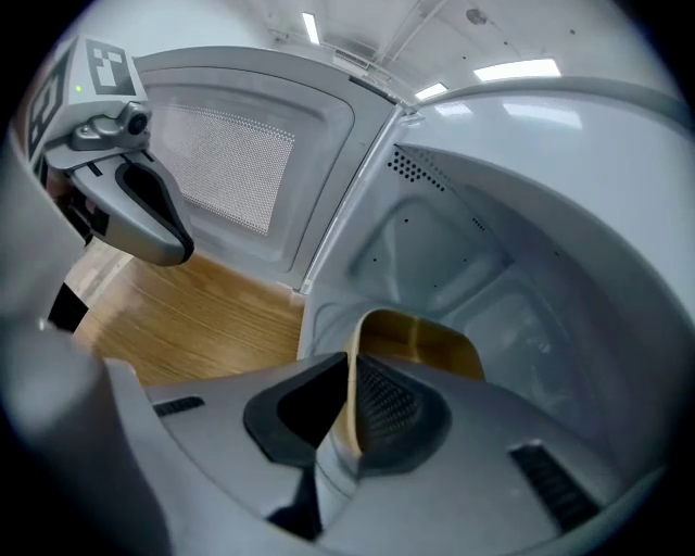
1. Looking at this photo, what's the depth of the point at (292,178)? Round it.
15 cm.
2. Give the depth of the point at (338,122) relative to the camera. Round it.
11 cm.
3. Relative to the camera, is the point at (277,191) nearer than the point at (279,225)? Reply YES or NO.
YES.
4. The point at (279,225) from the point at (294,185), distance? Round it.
5 cm.
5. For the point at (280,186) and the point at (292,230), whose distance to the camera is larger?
The point at (292,230).
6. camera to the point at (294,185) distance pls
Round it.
15 cm.
